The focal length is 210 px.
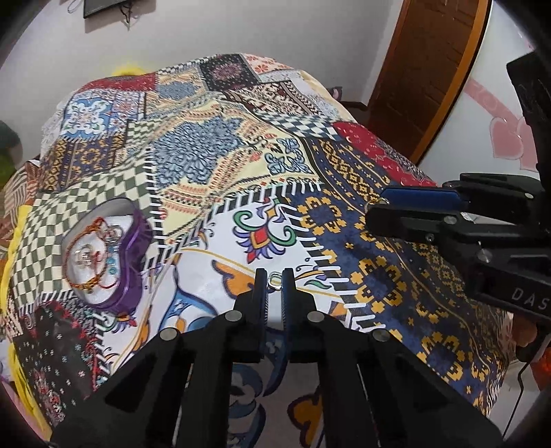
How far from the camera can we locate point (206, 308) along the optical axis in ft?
0.370

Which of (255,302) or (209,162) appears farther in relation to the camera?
(209,162)

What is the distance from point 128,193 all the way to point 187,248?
0.369ft

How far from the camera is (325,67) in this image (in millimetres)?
1343

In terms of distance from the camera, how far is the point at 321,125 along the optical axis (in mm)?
283

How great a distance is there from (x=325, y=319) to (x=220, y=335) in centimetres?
4.1

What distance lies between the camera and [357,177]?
22.5cm

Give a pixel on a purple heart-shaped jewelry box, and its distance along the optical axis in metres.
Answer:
(103, 253), 0.133 metres

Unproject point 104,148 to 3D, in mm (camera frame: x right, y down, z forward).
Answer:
(-308, -131, 269)

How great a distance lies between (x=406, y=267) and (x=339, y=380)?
13.0cm

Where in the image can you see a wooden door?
(427, 69)

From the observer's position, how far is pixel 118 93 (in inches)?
13.48

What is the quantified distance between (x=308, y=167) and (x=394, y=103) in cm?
188.2

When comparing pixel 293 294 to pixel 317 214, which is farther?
pixel 317 214

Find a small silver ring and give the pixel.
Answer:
(276, 278)

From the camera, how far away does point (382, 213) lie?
102mm

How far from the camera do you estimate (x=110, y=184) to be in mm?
189

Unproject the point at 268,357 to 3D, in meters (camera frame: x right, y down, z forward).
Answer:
(-0.004, 0.074, 0.099)

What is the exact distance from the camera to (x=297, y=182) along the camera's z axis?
7.35 inches

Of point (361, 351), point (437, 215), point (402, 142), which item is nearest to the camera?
point (361, 351)

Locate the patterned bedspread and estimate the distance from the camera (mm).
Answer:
(214, 145), 231 mm
